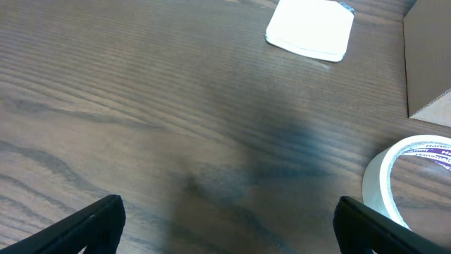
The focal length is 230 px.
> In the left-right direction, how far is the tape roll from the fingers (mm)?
Right: 153 millimeters.
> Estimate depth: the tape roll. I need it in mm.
~170 millimeters.
